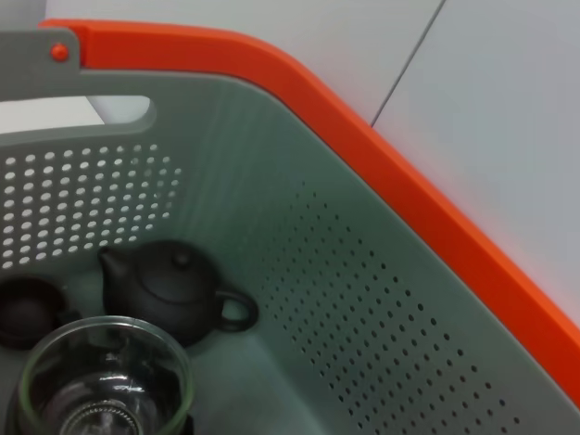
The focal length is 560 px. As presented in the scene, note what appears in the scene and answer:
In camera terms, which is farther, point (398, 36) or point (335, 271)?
point (335, 271)

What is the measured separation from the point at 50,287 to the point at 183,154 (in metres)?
0.119

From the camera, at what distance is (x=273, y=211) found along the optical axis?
1.212 feet

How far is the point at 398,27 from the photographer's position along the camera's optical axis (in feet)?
0.961

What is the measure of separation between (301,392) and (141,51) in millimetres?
246

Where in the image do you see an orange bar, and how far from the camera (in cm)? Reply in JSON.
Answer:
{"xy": [363, 170], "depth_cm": 30.8}

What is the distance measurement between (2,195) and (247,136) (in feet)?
0.470

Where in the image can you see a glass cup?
(106, 389)

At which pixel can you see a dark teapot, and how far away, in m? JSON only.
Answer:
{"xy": [174, 286], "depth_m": 0.362}

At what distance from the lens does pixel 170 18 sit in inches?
17.14

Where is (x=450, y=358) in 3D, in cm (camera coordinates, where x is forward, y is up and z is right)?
(29.7, -7.4, 8.5)

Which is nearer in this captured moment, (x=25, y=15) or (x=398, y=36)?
(x=398, y=36)

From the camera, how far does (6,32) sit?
251 millimetres

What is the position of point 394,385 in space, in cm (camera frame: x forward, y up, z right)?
(33.1, -9.9, 6.1)

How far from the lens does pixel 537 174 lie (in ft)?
0.850

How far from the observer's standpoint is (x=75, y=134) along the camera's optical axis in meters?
0.314

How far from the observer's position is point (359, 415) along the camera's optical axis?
1.177 ft

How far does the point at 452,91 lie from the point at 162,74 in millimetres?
156

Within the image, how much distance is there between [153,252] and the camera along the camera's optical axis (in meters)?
0.377

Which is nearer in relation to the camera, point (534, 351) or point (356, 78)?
point (534, 351)
